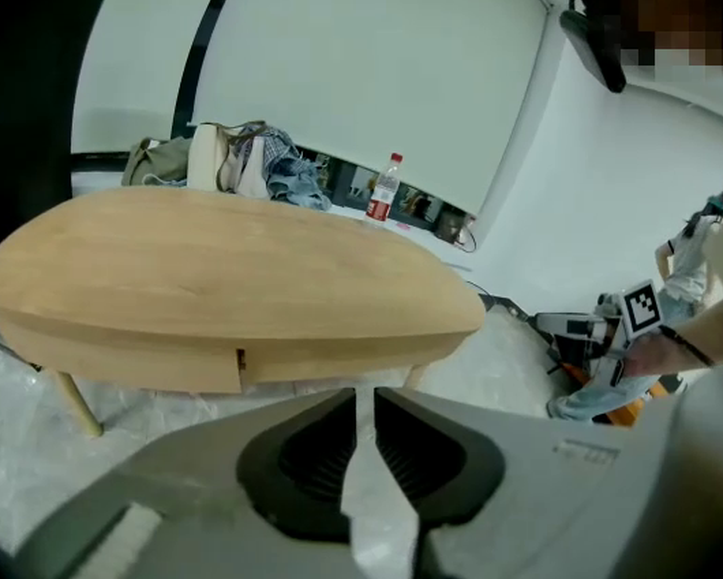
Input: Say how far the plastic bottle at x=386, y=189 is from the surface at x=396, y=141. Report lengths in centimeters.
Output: 59.9 centimeters
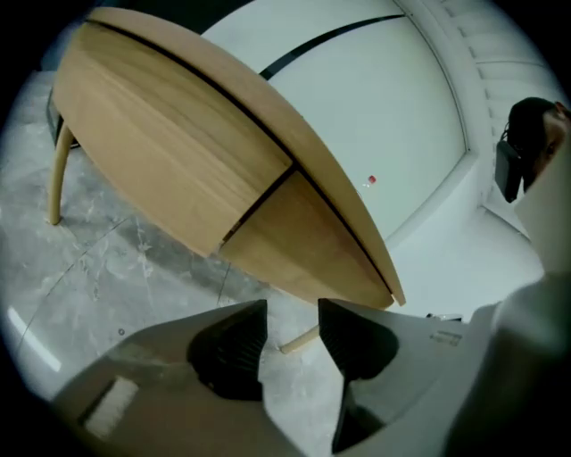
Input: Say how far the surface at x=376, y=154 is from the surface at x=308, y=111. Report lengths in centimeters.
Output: 60.8 centimeters
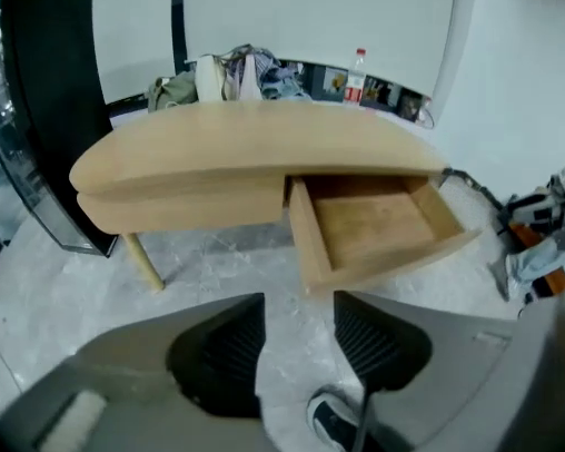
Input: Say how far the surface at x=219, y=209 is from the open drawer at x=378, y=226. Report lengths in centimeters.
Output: 30.2 centimeters
